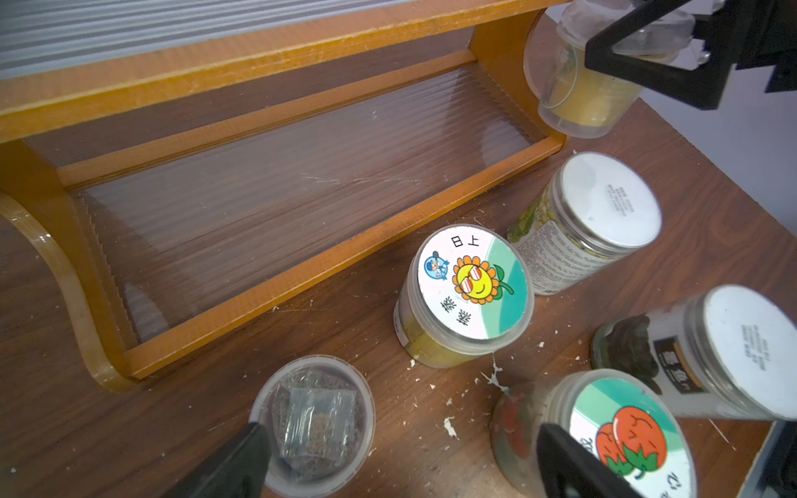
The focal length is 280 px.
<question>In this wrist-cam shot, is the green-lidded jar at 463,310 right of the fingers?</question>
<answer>Yes.</answer>
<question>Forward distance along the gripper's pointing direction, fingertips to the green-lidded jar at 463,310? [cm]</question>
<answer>8.3</answer>
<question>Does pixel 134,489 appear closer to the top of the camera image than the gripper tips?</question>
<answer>No.</answer>
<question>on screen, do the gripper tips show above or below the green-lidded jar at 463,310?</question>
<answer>Below.</answer>
